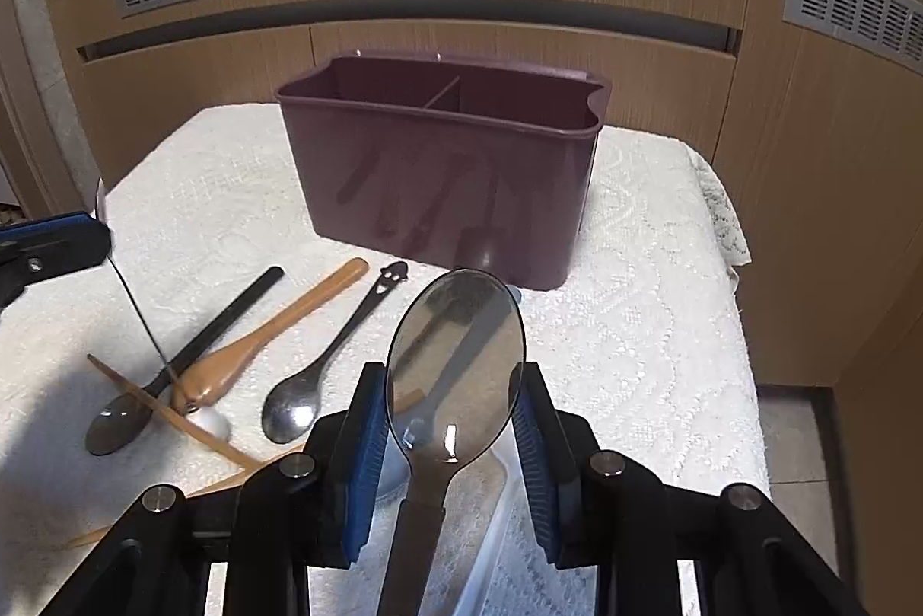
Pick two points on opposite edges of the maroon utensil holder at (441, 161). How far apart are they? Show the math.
Physical size ≈ 13.2 cm
Opposite edges: (405, 257), (451, 58)
Size in the image = √((451 - 405)² + (257 - 58)²) = 204 px
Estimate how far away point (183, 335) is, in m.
0.251
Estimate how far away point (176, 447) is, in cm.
19.6
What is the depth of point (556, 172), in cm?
21.9
